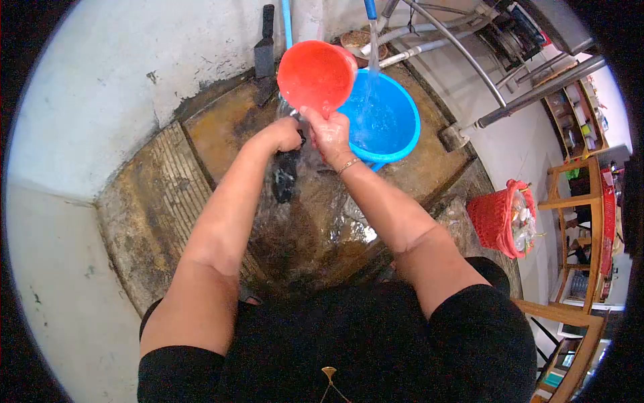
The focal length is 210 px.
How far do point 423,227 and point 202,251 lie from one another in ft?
1.025

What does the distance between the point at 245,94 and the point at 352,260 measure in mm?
713

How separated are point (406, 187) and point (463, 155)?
0.366 metres

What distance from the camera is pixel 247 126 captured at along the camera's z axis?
2.164 feet

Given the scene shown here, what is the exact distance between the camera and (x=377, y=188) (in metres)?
0.321

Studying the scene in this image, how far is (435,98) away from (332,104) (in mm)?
720

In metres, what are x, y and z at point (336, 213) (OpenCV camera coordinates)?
(0.044, 0.024, 0.697)

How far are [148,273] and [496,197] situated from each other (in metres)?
1.216

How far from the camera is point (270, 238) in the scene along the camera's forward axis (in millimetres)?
647

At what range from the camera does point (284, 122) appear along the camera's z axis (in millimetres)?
332

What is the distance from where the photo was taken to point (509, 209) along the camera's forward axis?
0.436 metres

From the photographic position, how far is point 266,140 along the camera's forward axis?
0.299 metres

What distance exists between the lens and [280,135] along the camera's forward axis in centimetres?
31.2

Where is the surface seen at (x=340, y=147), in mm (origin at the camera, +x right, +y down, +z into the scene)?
(30, -103, 349)

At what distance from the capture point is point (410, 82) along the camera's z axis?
2.538ft

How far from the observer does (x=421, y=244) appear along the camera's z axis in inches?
10.80

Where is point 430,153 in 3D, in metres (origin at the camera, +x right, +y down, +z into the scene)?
(0.440, -0.219, 0.749)
